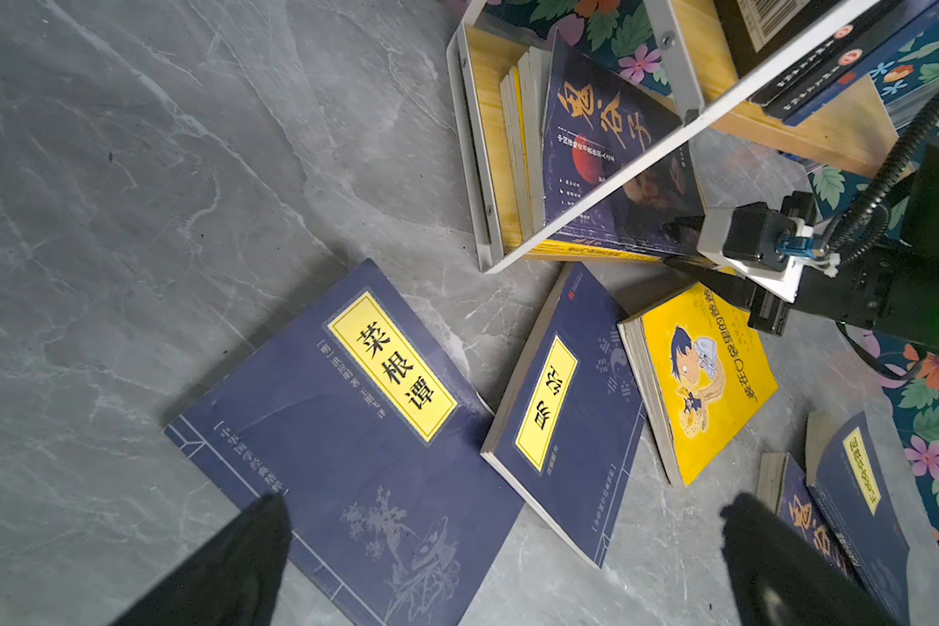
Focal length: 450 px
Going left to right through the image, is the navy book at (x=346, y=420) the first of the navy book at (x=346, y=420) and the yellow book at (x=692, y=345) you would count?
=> Yes.
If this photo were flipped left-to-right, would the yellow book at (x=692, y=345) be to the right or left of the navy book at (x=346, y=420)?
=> Left.
